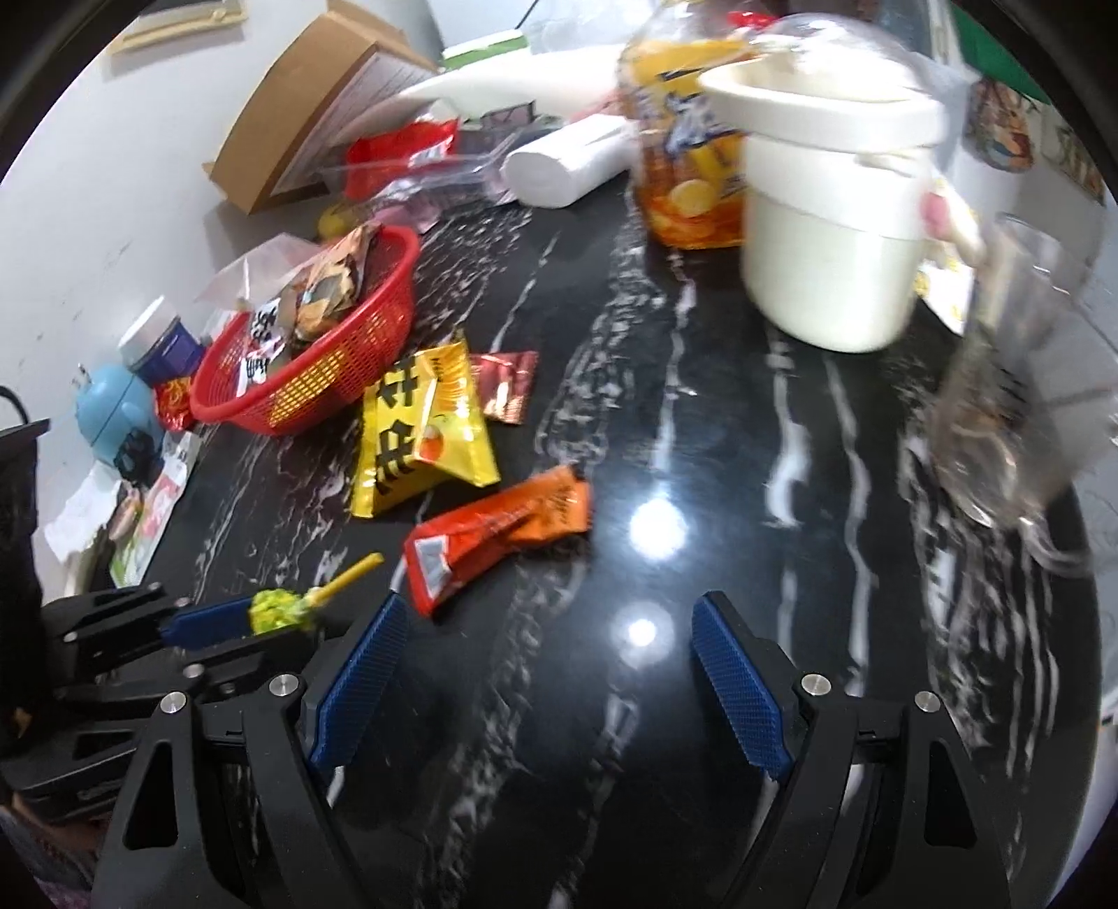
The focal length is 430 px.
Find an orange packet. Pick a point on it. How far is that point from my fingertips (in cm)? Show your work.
Where the fingertips would meet: pixel (553, 596), depth ≈ 12.9 cm
Orange packet: pixel (504, 535), depth ≈ 15.1 cm
Forward = object depth - fingertip depth = 15.1 - 12.9 = 2.2 cm
Right of the fingertips ≈ -1.7 cm
Down from the fingertips ≈ -1.6 cm
Straight-line distance = √(forward² + right² + down²) = √(2.2² + (-1.7)² + (-1.6)²) = 3.2 cm
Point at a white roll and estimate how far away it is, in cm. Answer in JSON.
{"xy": [560, 168], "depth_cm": 28.8}
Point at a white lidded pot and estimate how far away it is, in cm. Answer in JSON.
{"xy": [832, 231], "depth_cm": 12.2}
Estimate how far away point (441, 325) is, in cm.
25.7
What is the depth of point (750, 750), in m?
0.070
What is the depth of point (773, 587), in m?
0.132
